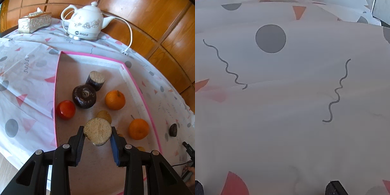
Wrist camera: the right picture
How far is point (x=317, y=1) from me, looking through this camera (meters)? The camera is 0.332 meters from point (x=317, y=1).
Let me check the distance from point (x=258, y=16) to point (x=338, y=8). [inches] The distance is about 5.7 inches.
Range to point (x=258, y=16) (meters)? Somewhere near 0.263 meters.
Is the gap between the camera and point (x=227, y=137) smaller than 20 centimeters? yes
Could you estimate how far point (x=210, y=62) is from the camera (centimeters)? Depth: 20.0 centimeters.
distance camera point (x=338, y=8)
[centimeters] It's 31.7 centimeters away.
